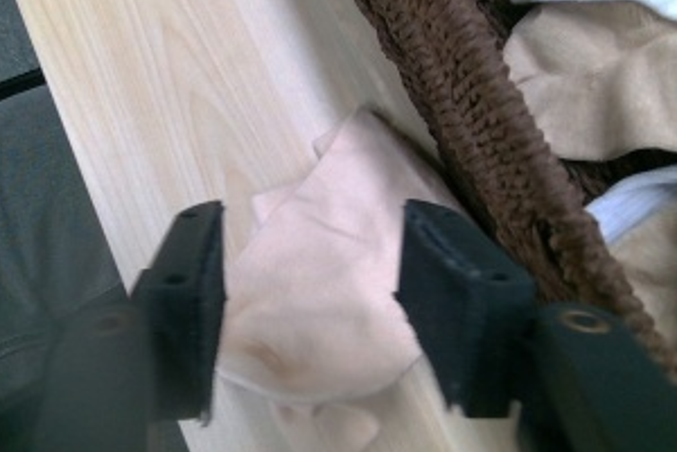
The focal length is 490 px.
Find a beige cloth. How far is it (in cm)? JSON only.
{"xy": [319, 342], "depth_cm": 18.9}
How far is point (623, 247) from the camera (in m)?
0.177
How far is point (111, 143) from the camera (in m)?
0.250
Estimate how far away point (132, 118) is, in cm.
24.9
